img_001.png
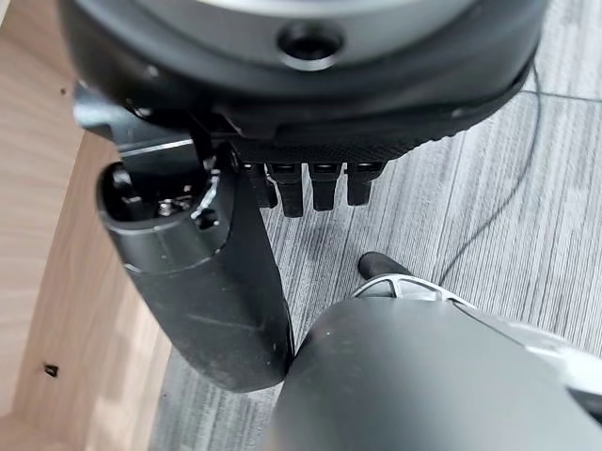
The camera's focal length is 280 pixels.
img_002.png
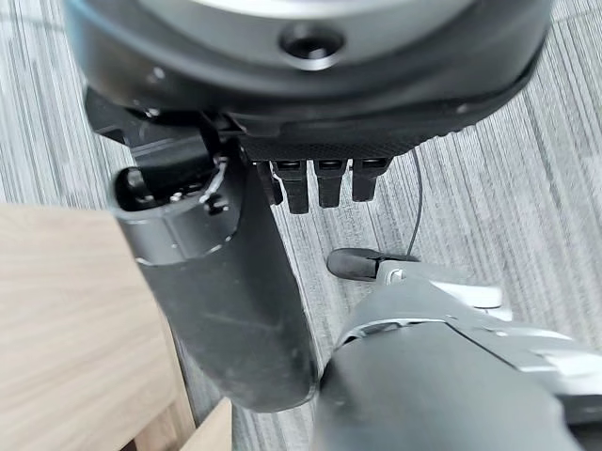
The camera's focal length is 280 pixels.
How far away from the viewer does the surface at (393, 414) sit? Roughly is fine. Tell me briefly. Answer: Roughly 81 millimetres from the viewpoint.
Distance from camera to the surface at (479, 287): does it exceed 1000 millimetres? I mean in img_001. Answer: No
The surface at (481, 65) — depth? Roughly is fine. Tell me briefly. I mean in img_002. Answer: The depth is 47 millimetres.
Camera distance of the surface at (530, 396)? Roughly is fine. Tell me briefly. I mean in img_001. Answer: Looks like 69 millimetres.
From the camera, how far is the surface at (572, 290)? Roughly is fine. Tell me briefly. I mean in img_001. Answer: 404 millimetres from the camera.
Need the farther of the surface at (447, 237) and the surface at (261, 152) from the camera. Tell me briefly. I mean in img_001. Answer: My answer is the surface at (447, 237).
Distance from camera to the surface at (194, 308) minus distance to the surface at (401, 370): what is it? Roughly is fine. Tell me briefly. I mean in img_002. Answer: Depth difference is -36 millimetres.
